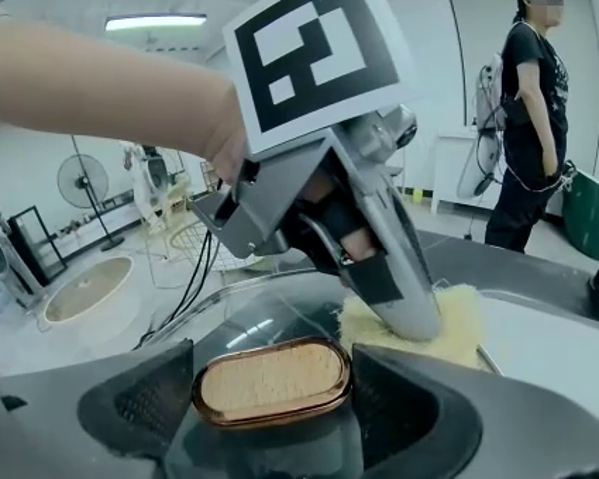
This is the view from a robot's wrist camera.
the lid knob depth: 8 centimetres.
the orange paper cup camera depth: No orange paper cup in this image.
Distance (the spot at pixel column 112, row 240, the spot at pixel column 247, row 219): 412 centimetres.
distance camera to the spot at pixel column 293, row 355: 9 centimetres.
